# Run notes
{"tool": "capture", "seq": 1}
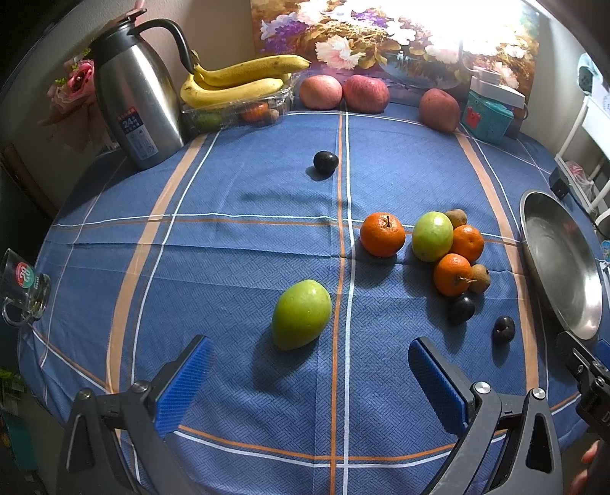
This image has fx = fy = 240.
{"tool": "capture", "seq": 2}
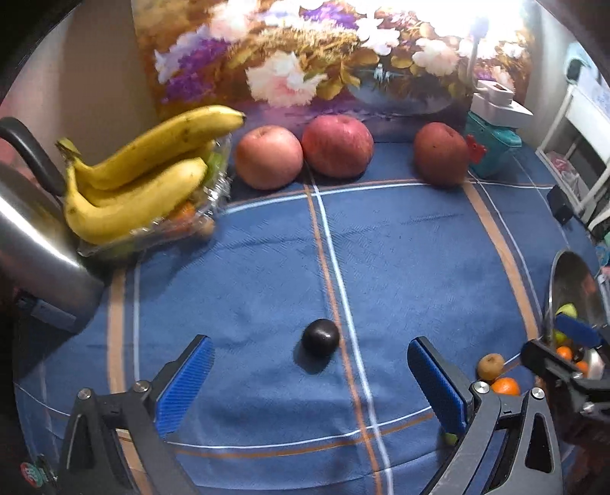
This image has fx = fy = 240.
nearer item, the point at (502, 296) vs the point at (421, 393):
The point at (421, 393)
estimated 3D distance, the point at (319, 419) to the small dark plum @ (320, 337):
0.066 m
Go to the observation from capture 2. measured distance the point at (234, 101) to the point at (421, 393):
0.341 m
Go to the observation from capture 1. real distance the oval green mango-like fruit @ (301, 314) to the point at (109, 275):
0.249 m
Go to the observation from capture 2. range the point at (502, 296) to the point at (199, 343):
0.268 m
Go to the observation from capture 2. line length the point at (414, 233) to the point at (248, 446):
0.243 m
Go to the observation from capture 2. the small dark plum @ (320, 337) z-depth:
0.159 m
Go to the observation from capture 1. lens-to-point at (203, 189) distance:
0.256 m
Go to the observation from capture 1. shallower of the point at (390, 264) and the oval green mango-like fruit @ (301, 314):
The oval green mango-like fruit @ (301, 314)
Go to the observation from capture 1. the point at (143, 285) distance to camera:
0.203 m
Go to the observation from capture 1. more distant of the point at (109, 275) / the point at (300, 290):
The point at (109, 275)
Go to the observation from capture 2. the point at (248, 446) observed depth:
0.138 m
